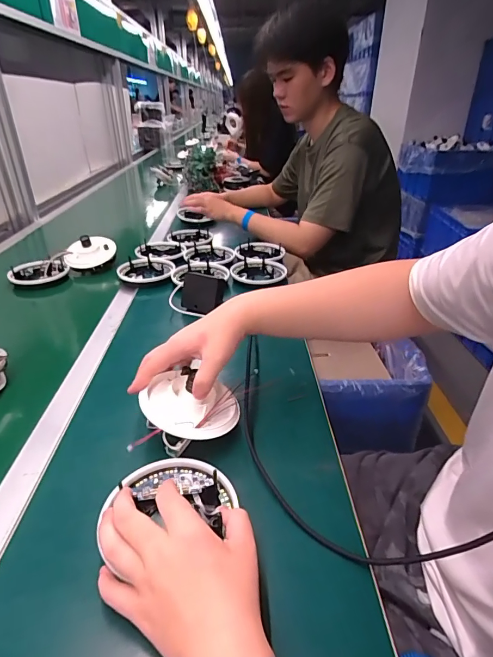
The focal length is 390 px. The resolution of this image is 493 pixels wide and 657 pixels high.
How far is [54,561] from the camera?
365mm

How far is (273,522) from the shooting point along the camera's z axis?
407 millimetres

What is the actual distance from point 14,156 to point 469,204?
7.360 feet

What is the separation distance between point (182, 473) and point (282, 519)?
118mm

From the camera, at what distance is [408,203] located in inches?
92.77

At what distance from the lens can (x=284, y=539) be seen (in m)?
0.39

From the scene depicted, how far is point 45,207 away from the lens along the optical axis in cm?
152.3

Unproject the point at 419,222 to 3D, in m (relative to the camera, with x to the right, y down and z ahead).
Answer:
(1.052, -0.645, 2.375)

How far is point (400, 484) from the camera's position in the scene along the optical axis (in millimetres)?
560

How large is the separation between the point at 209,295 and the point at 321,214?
1.530 ft

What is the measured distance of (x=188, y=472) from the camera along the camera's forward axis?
437 mm

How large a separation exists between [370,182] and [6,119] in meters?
1.19

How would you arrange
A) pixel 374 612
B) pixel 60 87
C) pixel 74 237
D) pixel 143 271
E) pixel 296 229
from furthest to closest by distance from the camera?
pixel 74 237
pixel 60 87
pixel 296 229
pixel 143 271
pixel 374 612

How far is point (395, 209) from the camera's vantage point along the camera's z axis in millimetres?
1167

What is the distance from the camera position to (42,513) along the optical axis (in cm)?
40.6

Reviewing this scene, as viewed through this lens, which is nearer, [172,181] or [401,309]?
[401,309]

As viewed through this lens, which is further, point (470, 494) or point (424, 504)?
point (424, 504)

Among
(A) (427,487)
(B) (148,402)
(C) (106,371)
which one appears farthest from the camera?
(C) (106,371)

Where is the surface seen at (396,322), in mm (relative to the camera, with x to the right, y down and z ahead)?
(191, -8, 496)

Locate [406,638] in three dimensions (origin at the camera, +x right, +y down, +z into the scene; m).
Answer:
(0.172, 0.334, 0.421)

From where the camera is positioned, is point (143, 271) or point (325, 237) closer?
point (143, 271)

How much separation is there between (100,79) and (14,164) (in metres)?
1.25

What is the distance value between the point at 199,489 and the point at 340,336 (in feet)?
0.84
